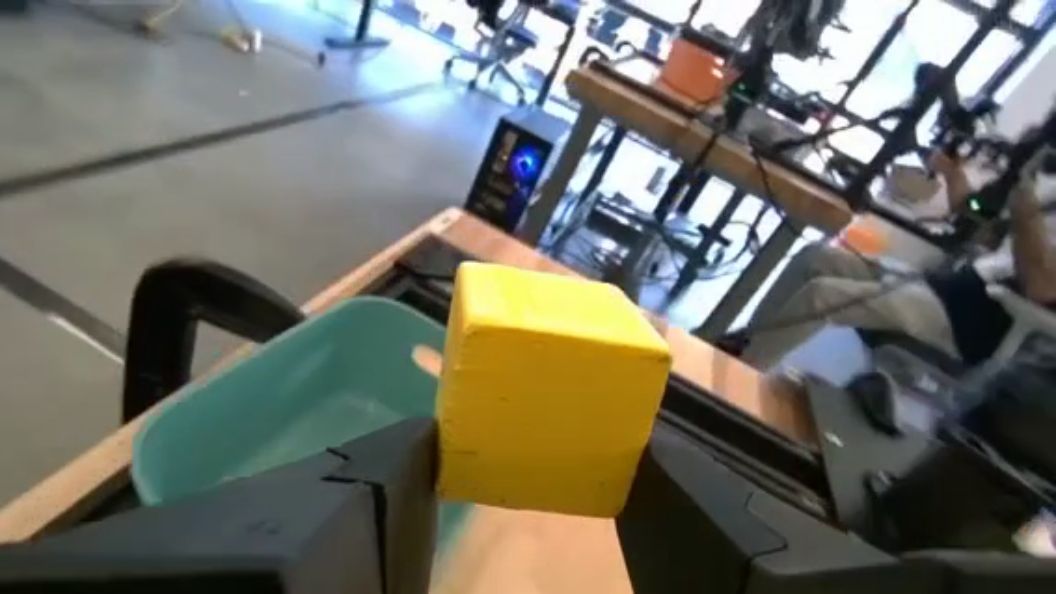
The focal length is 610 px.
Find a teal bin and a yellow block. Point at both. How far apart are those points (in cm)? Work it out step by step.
Teal bin: pixel (334, 382), depth: about 29.2 cm
Yellow block: pixel (557, 356), depth: about 8.4 cm
Offset in the image plane: about 7.8 cm
Depth offset = 29.2 - 8.4 = 20.8 cm
Straight-line distance = sqrt(offset in the image plane^2 + depth offset^2) = sqrt(7.8^2 + 20.8^2) = 22.2 cm
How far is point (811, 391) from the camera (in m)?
0.483
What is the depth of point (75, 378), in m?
1.272
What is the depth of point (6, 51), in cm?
231.3
